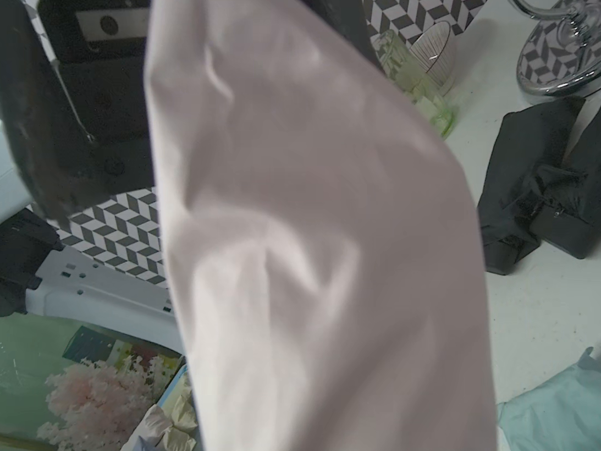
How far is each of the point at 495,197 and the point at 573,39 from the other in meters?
0.193

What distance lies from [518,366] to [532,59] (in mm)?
333

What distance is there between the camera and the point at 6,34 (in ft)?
0.380

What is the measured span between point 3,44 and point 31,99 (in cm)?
1.5

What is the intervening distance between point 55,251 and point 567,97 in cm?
52.5

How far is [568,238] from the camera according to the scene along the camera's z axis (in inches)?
10.75

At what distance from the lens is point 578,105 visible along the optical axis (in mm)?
340

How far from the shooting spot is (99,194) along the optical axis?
0.145 meters

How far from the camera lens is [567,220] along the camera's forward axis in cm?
27.5

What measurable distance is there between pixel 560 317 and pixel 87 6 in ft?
1.109

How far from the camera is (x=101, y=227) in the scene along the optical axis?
2.287 feet

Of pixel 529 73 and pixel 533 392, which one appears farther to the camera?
pixel 529 73

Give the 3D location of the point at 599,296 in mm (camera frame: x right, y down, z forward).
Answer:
(222, 49, 254)

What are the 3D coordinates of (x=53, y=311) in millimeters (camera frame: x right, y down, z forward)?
(-244, 81, 377)

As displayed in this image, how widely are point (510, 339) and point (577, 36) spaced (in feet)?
1.016

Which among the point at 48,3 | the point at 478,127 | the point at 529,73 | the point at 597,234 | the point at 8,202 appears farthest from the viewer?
the point at 478,127

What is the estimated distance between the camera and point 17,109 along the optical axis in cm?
11.0

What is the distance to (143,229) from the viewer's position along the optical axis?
0.706 metres

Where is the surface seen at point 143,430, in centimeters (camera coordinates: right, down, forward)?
(-33.0, 40.8, 76.6)

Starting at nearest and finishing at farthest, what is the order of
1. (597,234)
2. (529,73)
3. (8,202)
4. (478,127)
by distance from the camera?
(597,234), (8,202), (529,73), (478,127)

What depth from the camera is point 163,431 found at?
770 mm

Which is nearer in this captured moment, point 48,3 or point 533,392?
point 48,3
